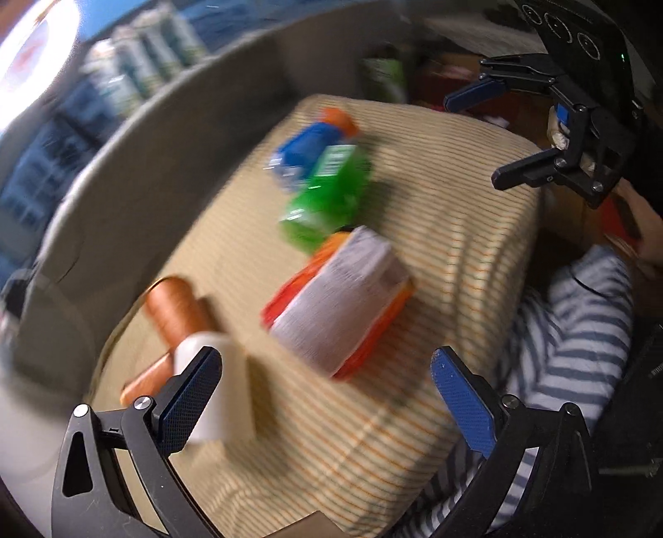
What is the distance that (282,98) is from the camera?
44.4 centimetres

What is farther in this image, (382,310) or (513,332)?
(513,332)

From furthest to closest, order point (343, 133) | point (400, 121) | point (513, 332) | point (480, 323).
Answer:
point (400, 121), point (343, 133), point (513, 332), point (480, 323)

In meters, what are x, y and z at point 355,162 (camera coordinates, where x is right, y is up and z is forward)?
(0.030, 0.120, 0.251)

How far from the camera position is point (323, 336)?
15.3cm

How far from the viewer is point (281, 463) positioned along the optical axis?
188 millimetres

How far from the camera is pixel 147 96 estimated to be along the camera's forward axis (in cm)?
35.0

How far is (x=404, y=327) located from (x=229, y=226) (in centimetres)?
26.7

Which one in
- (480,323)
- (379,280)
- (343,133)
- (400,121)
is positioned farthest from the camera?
(400,121)

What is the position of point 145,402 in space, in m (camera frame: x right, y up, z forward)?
(-0.060, -0.042, 0.061)

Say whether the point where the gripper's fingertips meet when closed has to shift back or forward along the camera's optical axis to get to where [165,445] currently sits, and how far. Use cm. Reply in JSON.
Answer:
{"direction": "back", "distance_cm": 7.7}

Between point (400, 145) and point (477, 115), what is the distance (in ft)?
1.712

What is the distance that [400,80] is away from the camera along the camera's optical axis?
546 millimetres

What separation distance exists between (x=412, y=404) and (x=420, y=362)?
37 millimetres

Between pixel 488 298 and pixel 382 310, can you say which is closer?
pixel 382 310

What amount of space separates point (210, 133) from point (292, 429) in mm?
462

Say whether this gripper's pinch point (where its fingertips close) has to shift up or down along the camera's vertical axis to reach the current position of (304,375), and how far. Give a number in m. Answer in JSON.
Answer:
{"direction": "down", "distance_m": 0.058}

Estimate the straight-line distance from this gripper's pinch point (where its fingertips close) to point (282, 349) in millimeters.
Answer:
123

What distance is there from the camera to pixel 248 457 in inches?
7.79

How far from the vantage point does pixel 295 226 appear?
0.229 metres

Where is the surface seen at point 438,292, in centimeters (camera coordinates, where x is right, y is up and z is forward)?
(10.1, -1.6, 21.7)

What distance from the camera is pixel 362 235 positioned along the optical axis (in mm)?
174

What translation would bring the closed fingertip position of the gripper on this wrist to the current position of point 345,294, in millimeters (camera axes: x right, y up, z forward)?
(12, 23, 29)

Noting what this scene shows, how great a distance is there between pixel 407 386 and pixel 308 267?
12.7 centimetres

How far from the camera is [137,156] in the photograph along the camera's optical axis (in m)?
0.284

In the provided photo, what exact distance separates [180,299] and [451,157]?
0.364 meters

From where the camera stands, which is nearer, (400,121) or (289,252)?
(289,252)
